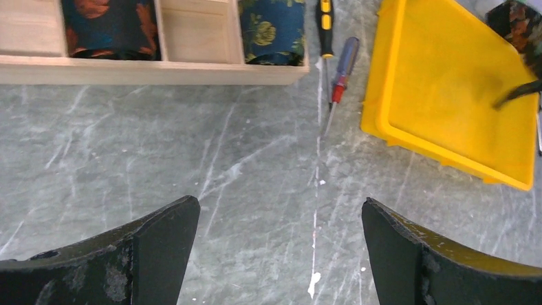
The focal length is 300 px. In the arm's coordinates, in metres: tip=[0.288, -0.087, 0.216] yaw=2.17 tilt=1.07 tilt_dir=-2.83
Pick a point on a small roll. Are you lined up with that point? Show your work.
Small roll: at (272, 17)
Going straight down, the gripper lands at: (199, 200)
Gap right in the picture ≈ 0.042 m
Gap up in the picture ≈ 0.176 m
Picture right, in the arm's axes = (cos(yaw), sin(yaw)) = (cos(2.17), sin(2.17)) = (-0.564, 0.826)
Picture up, in the arm's axes = (-sin(yaw), cos(yaw)) = (-0.826, -0.564)
Move = gap right × picture right + gap up × picture up = 0.042 × (-0.564, 0.826) + 0.176 × (-0.826, -0.564) = (-0.169, -0.065) m
Target = tip + move = (0.288, -0.087) + (-0.169, -0.065) = (0.119, -0.152) m
Distance to move = √((-0.169)² + (-0.065)²) = 0.181 m
Lined up (within 0.02 m)? 0.181 ≥ 0.02, so no
